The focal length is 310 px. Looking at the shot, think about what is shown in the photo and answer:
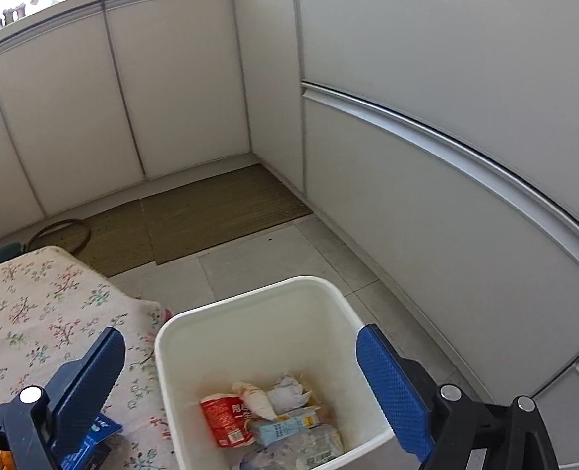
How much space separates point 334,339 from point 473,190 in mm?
285

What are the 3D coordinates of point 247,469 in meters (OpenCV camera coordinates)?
(-0.050, 0.369, 0.374)

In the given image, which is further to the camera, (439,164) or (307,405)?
(307,405)

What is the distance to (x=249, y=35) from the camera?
795 mm

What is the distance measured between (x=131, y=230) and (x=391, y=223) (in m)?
0.79

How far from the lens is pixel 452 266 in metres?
0.45

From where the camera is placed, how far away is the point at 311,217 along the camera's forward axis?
37.25 inches

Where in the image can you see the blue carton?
[88,445]

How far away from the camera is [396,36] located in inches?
15.05

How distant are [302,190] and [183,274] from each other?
1.327 ft

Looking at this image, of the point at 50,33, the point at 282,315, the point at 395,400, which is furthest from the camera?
the point at 50,33

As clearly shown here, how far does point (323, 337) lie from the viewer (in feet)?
1.35

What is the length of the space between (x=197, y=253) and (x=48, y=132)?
0.64 meters

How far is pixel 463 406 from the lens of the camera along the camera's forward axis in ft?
0.21

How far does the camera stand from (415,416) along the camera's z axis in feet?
0.22

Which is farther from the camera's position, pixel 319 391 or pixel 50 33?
pixel 50 33

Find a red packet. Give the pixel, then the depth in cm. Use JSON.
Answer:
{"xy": [225, 421], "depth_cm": 37.7}

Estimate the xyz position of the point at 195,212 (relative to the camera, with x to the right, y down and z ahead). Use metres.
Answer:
(-0.309, -0.077, 0.977)

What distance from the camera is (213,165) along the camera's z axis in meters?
1.12
